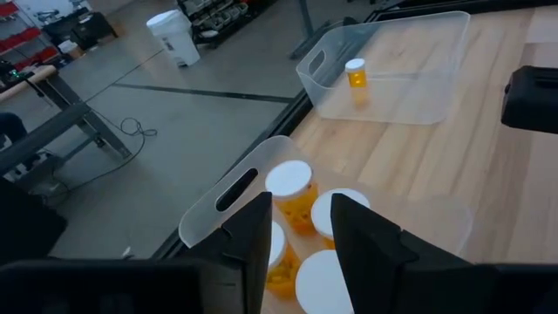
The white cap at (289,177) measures 4.3 centimetres across.
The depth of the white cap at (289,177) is 26.7 centimetres.
